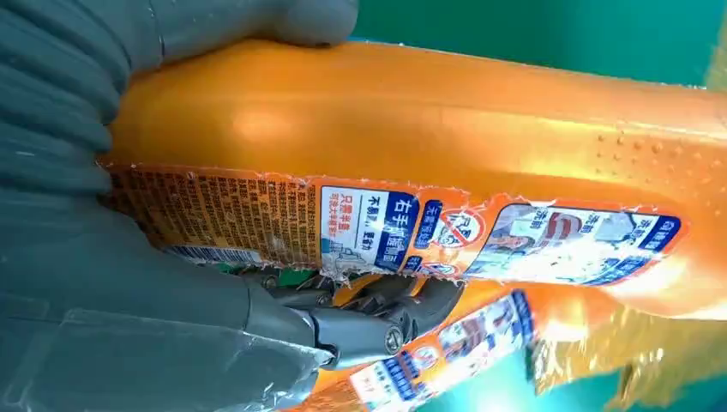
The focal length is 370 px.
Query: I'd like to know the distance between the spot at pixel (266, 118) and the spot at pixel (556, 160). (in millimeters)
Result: Approximately 70 mm.
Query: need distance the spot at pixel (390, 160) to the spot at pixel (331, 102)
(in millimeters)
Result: I get 19 mm.
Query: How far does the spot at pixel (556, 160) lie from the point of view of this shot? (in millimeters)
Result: The spot at pixel (556, 160) sits about 91 mm away.
